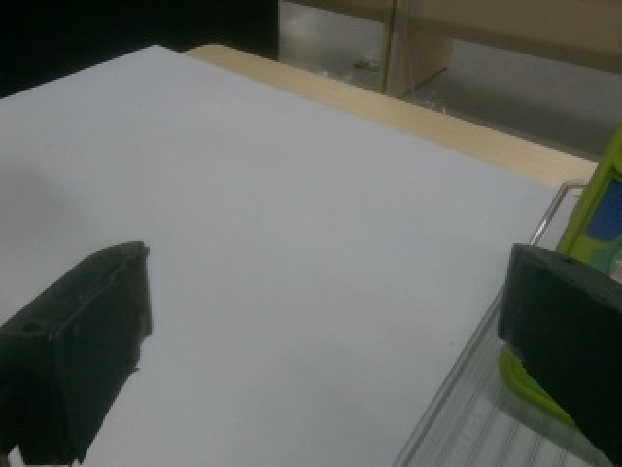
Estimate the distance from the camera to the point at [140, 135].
Roughly 40.0 cm from the viewpoint.
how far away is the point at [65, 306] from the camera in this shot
The camera is 6.4 cm from the point at [65, 306].
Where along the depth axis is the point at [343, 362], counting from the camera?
Its depth is about 22.6 cm.
